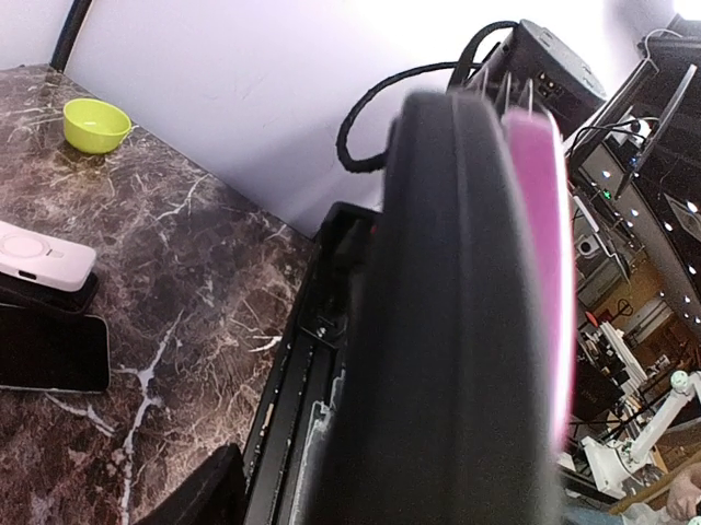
(1) what's the side-to-side gap from the fingers to the phone at pixel (49, 354)
(in inches) Round it. Leave out the unit. Positive means right.
Solution: -10
(2) How much does the wrist need to advance for the fingertips to be even with the phone at pixel (49, 354) (inches)? Round it. Leave out the unit.
Solution: 5
